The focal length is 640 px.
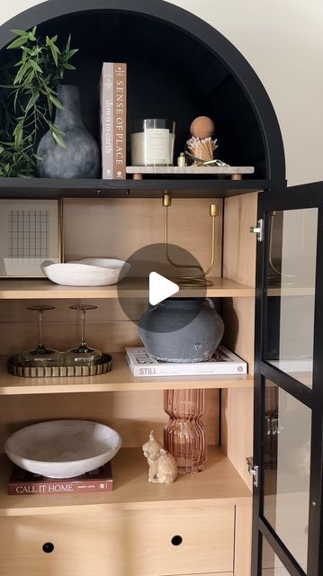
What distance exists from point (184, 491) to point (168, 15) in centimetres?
105

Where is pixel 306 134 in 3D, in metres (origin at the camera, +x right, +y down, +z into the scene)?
(0.41, -0.43, 1.80)

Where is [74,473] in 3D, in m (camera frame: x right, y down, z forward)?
(-0.20, 0.43, 1.49)

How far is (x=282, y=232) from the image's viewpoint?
4.22 feet

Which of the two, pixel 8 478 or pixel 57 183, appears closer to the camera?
pixel 57 183

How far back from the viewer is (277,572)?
4.38 ft

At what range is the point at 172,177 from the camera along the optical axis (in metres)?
1.42

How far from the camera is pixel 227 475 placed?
160cm

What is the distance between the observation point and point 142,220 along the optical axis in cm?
170

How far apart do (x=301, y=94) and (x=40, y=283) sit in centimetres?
89

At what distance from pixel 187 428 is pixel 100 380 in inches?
12.1

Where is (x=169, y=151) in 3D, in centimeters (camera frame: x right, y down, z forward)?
(2, -30, 139)

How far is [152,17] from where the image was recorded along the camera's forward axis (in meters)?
1.28

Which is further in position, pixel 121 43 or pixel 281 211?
pixel 121 43

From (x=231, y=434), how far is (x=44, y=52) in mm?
1030

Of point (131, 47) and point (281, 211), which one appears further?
point (131, 47)

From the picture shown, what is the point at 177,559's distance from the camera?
5.01 feet

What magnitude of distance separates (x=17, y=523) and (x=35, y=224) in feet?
2.37

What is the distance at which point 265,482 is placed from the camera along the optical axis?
1.40 meters

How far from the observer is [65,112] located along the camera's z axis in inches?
54.9

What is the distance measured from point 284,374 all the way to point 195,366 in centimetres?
27
